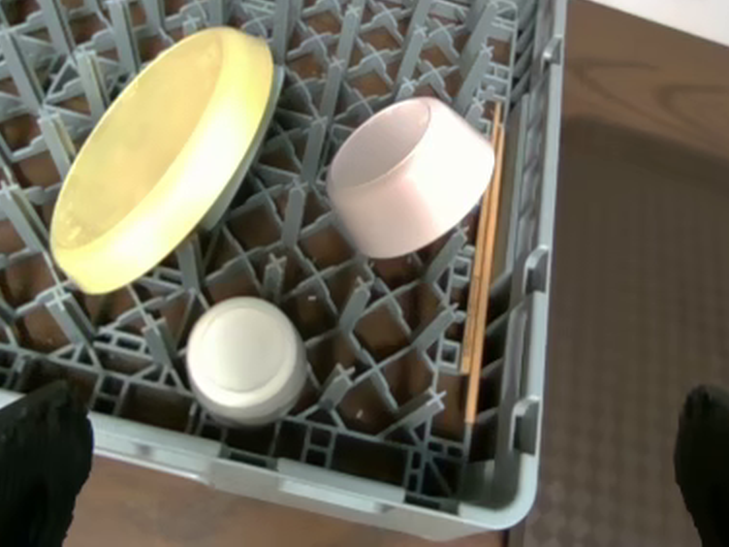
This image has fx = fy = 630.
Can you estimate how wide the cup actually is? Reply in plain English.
My estimate is 62 millimeters.
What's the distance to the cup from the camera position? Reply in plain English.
Depth: 326 millimeters.
